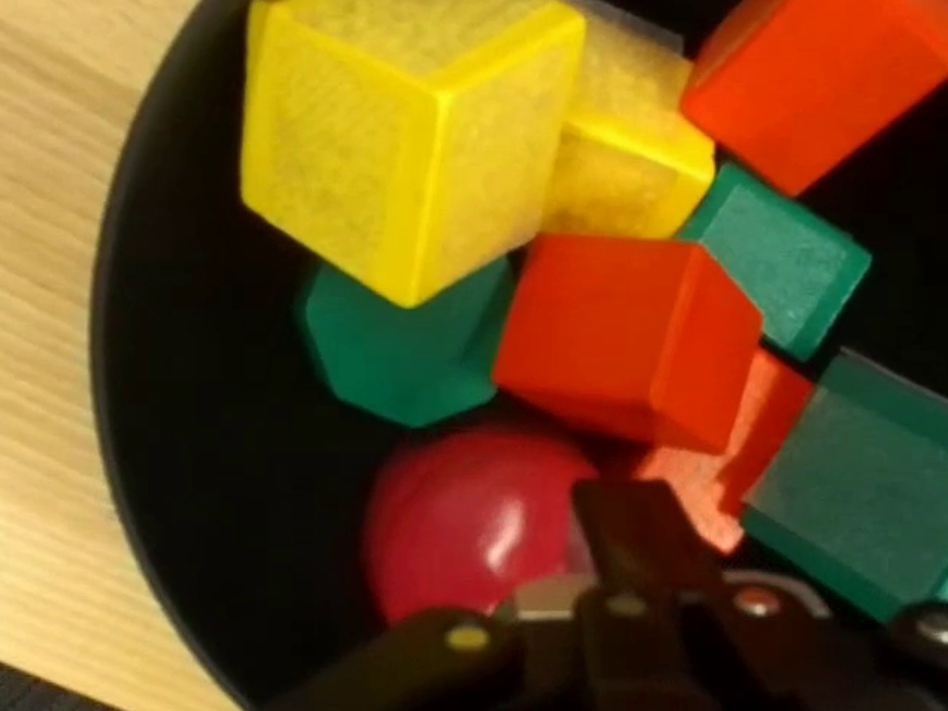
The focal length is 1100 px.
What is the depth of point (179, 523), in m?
0.18
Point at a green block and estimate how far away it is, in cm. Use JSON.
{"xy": [906, 499], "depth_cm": 18.2}
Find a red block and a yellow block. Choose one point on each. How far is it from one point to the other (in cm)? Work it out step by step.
Red block: pixel (633, 323), depth: about 17.3 cm
Yellow block: pixel (408, 66), depth: about 14.5 cm
Offset across the image: about 4.5 cm
Depth offset = 17.3 - 14.5 = 2.8 cm
Distance = sqrt(offset across the image^2 + depth offset^2) = sqrt(4.5^2 + 2.8^2) = 5.3 cm
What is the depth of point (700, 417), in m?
0.18
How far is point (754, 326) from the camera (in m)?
0.19
